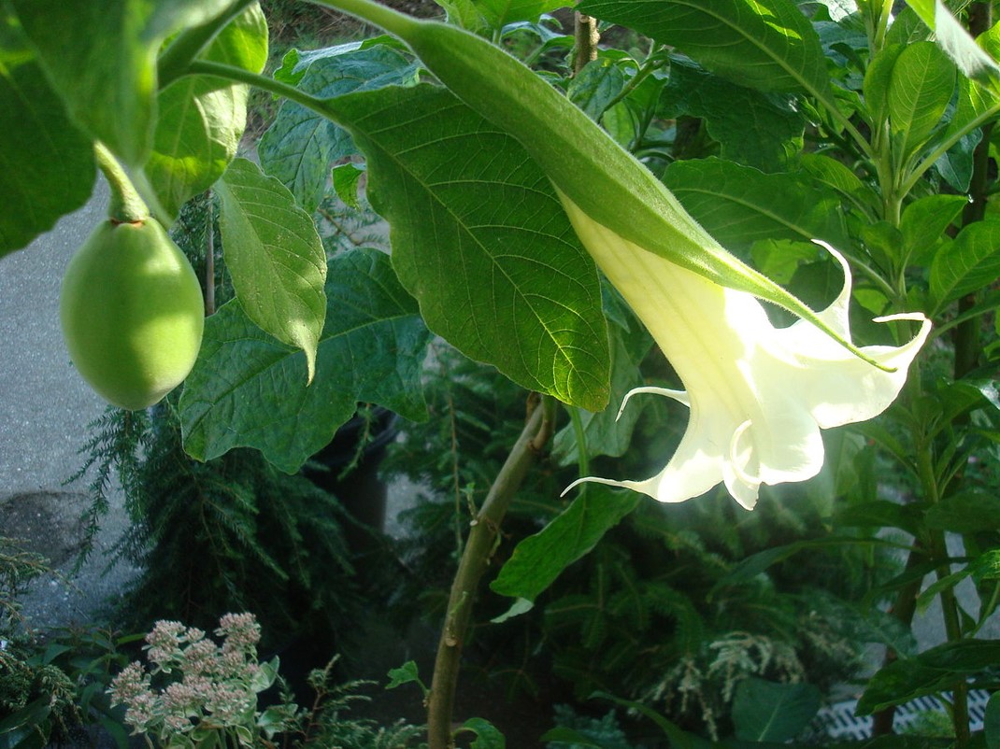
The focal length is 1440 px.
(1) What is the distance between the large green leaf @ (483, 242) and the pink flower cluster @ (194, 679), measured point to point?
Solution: 61.3 cm
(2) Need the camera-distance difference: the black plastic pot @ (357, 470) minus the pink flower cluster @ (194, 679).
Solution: 51.9 cm
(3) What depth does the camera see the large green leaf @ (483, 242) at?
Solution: 56.1 cm
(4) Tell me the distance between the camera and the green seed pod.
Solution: 50.1 cm
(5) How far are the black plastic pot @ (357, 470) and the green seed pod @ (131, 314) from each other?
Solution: 108.8 cm
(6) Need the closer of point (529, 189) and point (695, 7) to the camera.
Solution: Point (529, 189)
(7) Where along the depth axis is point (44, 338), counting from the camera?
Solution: 122.8 cm
